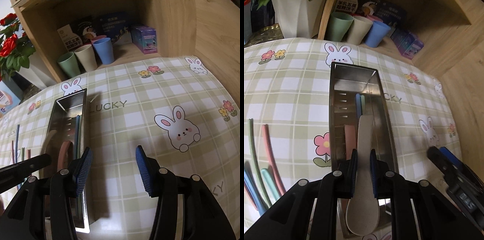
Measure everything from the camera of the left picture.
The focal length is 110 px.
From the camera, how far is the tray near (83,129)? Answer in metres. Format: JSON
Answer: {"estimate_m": 0.194}
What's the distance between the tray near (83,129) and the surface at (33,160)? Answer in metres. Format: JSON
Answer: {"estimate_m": 0.103}
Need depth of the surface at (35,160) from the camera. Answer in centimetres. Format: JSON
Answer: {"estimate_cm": 11.4}
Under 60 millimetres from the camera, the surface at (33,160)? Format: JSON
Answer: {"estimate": false}
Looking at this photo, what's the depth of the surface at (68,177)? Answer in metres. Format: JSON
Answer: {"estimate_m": 0.068}
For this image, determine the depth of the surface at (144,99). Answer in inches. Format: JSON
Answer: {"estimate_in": 10.2}
